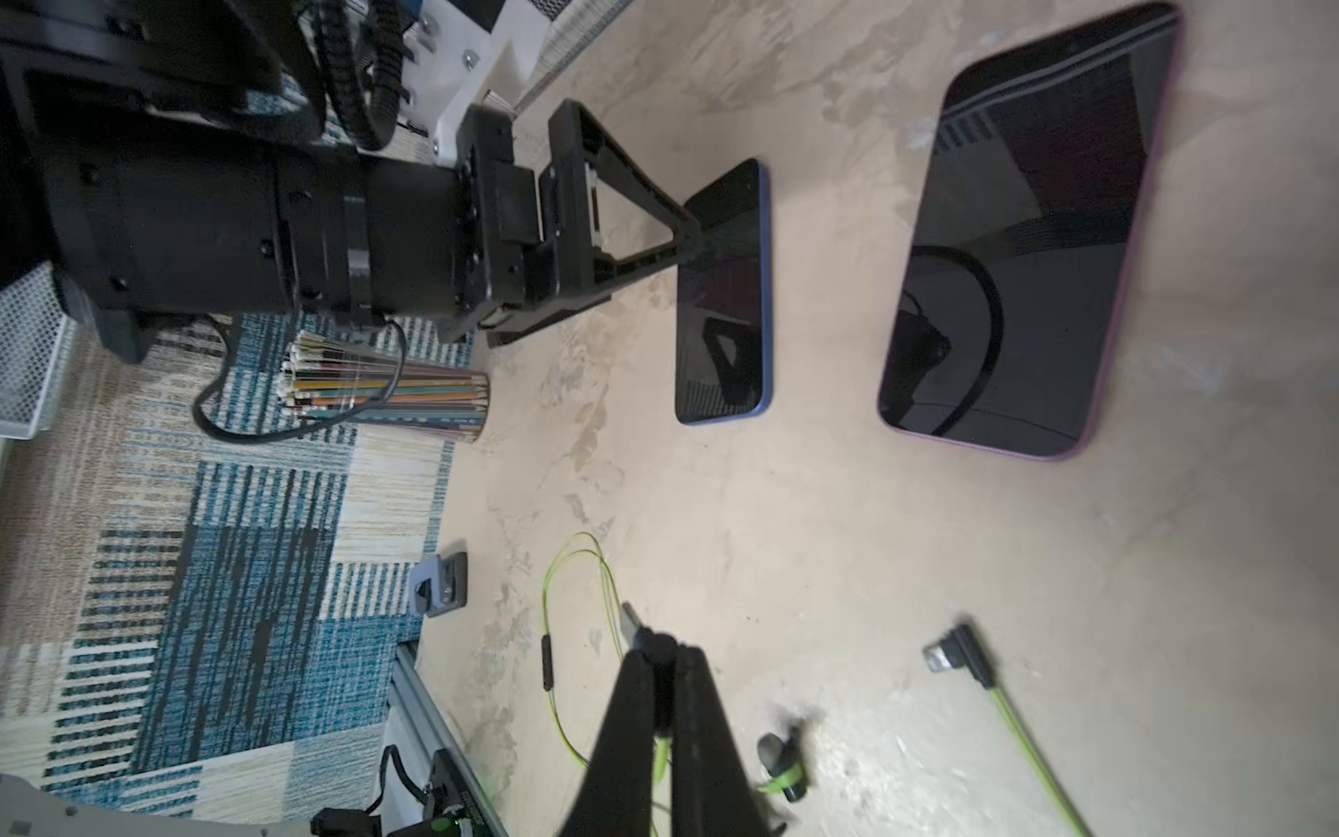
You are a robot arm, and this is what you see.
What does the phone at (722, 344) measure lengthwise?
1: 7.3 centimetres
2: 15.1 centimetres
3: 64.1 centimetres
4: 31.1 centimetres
2
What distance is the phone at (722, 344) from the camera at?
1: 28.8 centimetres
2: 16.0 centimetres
1
